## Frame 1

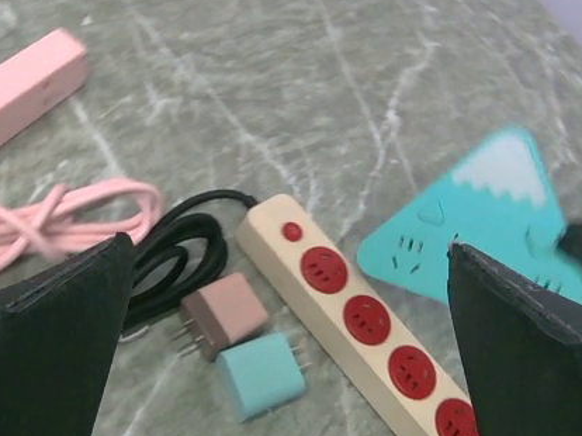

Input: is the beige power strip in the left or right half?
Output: Right.
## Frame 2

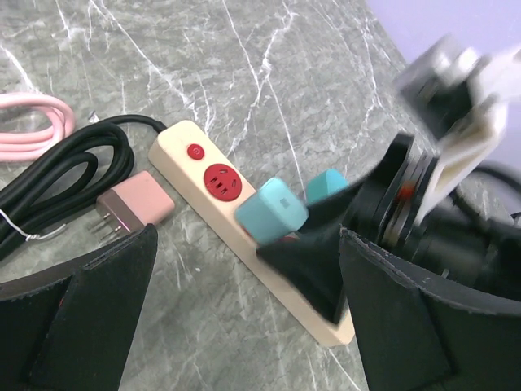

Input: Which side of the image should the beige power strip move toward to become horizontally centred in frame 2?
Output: Right.
